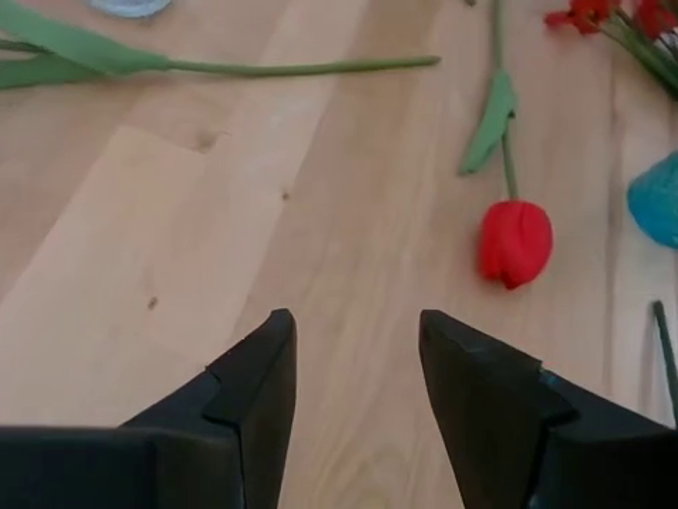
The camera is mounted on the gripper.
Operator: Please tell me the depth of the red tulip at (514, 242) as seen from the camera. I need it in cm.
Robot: 23.4cm
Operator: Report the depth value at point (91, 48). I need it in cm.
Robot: 22.5cm
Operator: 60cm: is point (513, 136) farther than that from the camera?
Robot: No
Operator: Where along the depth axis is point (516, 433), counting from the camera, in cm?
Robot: 6.7cm
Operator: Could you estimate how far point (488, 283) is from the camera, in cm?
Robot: 25.1cm
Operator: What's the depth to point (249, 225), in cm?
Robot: 22.9cm
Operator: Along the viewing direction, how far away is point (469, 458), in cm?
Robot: 8.3cm
